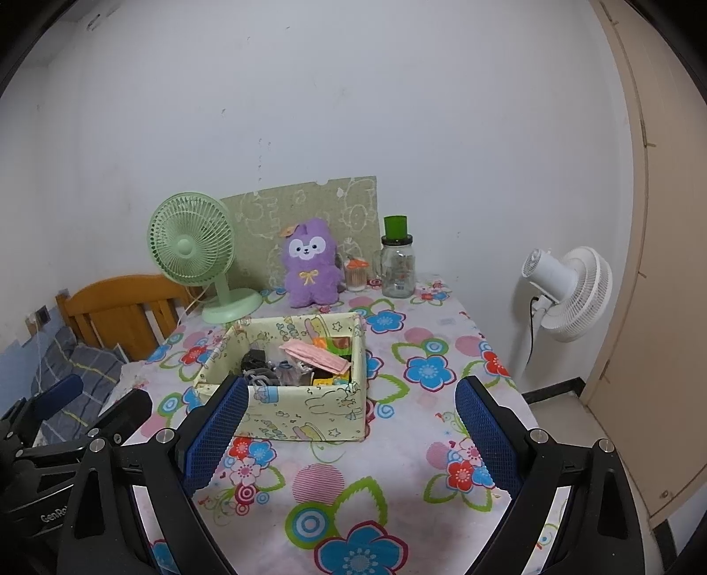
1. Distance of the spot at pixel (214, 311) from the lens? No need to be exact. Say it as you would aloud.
sixty-three centimetres
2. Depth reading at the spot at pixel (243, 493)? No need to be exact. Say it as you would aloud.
twenty-four centimetres
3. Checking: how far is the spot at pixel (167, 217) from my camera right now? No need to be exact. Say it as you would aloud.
forty-six centimetres
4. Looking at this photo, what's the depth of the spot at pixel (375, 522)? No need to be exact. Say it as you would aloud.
twenty centimetres
